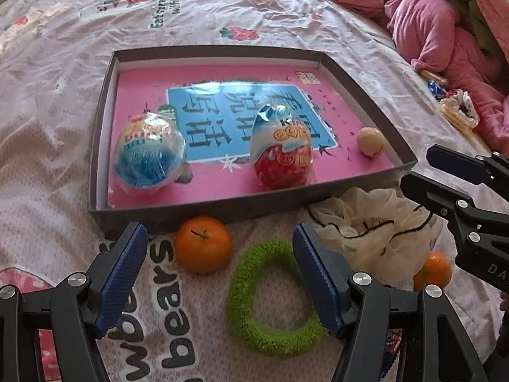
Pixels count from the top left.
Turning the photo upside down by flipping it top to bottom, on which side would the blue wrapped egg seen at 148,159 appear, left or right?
left
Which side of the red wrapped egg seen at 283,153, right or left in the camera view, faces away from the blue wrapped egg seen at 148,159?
right
